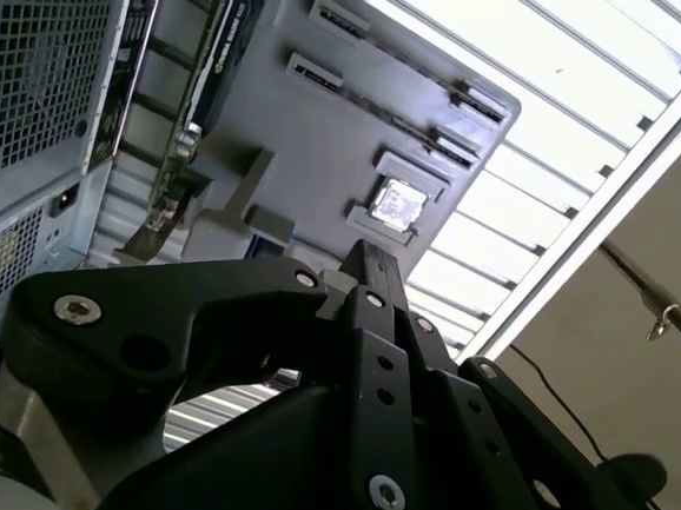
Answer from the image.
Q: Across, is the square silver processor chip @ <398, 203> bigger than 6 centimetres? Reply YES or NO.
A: NO
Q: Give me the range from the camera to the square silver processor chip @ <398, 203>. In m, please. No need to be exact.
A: Roughly 0.35 metres from the viewpoint.
